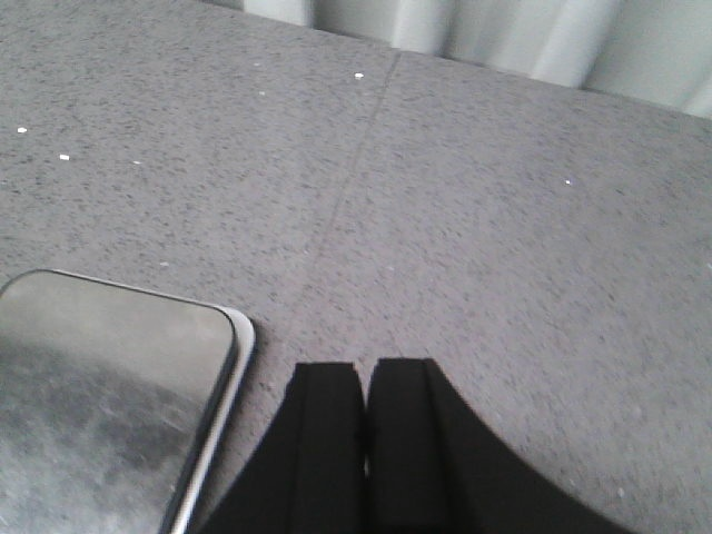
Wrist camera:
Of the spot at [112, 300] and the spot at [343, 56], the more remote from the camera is the spot at [343, 56].
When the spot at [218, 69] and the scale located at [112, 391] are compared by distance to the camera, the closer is the scale located at [112, 391].
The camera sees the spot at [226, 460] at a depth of thirty centimetres.
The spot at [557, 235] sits forty centimetres from the camera.
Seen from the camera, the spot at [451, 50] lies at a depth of fifty-one centimetres.
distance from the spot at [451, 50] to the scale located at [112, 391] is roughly forty centimetres
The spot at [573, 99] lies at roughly forty-eight centimetres from the camera.
